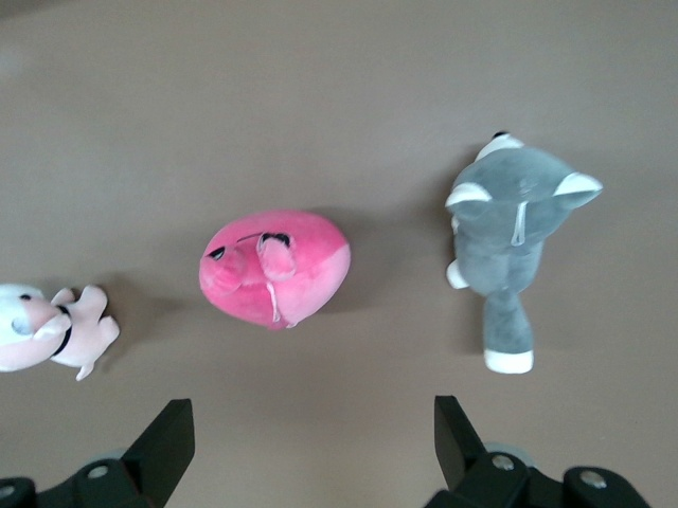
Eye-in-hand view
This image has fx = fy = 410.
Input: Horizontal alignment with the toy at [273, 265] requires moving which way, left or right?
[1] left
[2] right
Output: [1] left
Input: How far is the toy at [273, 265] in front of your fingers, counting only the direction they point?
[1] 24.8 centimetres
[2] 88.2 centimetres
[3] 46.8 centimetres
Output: [1] 24.8 centimetres
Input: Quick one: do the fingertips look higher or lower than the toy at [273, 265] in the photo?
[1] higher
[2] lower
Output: [2] lower
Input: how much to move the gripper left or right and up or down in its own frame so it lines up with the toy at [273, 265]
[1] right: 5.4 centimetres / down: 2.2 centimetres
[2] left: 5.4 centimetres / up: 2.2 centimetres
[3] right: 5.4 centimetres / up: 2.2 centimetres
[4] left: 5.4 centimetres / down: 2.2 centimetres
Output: [2] left: 5.4 centimetres / up: 2.2 centimetres
